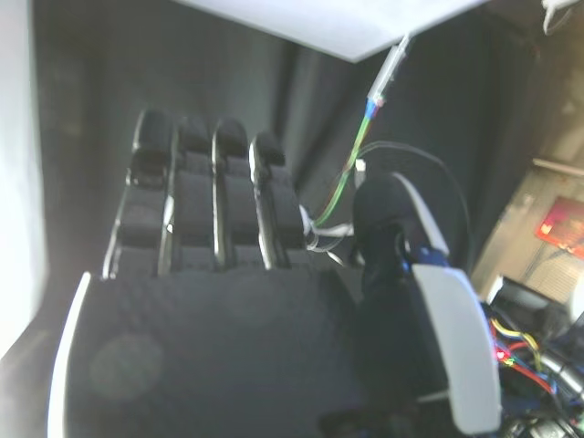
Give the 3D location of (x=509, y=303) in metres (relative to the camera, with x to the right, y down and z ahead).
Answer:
(0.363, 0.115, 0.473)

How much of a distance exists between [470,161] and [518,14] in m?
0.638

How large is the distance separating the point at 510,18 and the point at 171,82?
1256 mm

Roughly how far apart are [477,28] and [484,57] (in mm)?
101

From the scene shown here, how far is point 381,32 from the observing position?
0.455m

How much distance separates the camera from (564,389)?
278 millimetres

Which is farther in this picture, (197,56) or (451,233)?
(451,233)

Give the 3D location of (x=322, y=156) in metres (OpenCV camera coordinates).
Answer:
(0.085, -0.230, 0.851)

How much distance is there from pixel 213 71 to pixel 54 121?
400 millimetres

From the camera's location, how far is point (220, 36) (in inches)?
26.62

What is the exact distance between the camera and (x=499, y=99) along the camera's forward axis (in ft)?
3.405

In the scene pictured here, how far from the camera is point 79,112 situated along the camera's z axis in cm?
67.9

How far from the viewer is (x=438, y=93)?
0.930 m

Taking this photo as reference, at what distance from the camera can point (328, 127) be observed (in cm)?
81.5

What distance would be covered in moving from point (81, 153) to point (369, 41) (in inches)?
28.28

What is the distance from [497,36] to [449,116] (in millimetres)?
404

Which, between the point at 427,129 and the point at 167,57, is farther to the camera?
the point at 427,129

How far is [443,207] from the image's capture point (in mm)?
1040

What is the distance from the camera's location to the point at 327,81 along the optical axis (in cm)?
76.2

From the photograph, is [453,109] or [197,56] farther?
[453,109]

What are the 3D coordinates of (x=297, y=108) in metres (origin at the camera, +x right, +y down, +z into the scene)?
(0.012, -0.344, 0.783)
